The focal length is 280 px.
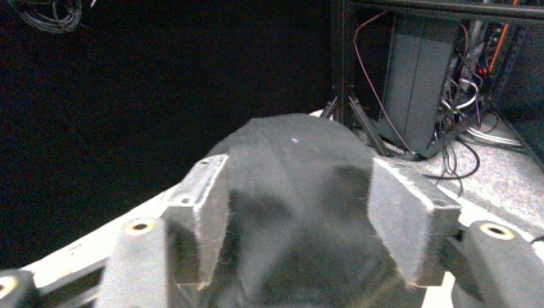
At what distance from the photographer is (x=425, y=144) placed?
1.336m

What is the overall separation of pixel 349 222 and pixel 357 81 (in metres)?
1.388

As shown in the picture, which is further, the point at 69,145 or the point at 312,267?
the point at 69,145

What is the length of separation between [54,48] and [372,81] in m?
1.261

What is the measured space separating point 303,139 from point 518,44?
1.679 metres

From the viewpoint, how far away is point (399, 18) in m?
1.125

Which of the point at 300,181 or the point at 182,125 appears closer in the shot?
the point at 300,181

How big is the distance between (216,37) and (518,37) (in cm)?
138.7

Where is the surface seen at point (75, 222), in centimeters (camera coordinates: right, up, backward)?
(-74.6, -26.2, -105.1)

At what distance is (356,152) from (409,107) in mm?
1271

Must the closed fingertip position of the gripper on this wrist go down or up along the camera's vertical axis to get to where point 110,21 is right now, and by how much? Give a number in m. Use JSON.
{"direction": "up", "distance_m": 0.412}

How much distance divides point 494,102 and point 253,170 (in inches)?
71.90

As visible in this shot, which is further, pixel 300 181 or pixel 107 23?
pixel 107 23

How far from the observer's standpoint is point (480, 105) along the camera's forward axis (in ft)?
4.845

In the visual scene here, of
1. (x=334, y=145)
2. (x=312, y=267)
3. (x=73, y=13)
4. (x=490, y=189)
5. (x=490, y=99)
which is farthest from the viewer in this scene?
(x=490, y=99)

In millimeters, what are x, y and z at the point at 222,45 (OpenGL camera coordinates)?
(-190, 420, -1081)

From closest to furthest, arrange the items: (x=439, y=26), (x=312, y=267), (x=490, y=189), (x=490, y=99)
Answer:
(x=312, y=267), (x=439, y=26), (x=490, y=189), (x=490, y=99)

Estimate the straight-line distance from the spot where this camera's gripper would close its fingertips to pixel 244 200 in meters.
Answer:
0.065

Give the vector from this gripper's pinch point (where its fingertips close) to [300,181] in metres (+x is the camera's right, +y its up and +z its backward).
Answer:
(0.009, -0.010, -0.053)

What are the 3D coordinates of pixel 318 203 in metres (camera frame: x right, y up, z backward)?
(0.028, -0.029, -0.164)

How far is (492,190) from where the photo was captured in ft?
4.047

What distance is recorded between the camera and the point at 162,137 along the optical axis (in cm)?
110.7

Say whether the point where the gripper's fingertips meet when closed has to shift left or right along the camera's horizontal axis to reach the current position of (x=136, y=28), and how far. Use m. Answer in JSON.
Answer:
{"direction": "left", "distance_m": 0.444}

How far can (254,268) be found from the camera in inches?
6.58

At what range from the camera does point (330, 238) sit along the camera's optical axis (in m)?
0.160

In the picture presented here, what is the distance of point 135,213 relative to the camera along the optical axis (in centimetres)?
115.7

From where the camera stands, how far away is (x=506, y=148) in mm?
1401
